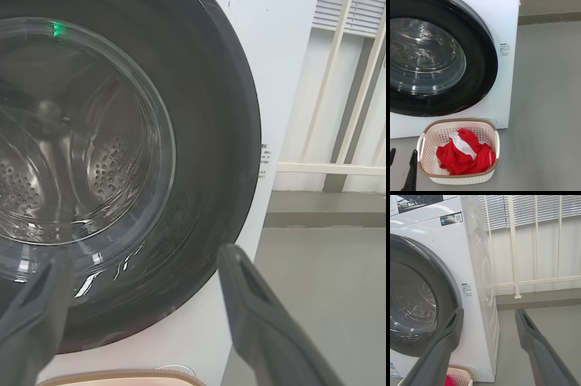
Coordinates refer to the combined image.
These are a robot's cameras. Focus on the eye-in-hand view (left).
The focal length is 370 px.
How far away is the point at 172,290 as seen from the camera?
0.467m

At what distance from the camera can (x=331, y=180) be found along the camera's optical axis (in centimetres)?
170.9

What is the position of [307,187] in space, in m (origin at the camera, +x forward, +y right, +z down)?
(1.690, 0.503, -0.020)

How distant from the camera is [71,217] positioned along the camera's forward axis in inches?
18.51

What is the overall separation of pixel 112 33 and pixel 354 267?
1.288 metres

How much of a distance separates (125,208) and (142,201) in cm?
2.5

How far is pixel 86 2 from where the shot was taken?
1.150ft

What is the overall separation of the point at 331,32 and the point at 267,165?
1224mm

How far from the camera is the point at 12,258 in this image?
44.1 cm

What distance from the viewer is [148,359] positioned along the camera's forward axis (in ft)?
1.732

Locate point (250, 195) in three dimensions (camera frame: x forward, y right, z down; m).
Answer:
(0.445, 0.068, 0.004)

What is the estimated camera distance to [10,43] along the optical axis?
14.30 inches

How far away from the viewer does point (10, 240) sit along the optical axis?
1.441 feet

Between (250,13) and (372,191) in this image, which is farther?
(372,191)

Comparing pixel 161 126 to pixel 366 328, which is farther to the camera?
pixel 366 328

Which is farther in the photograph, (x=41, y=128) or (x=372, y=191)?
(x=372, y=191)

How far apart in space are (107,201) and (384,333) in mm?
954

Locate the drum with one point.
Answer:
[39,154]
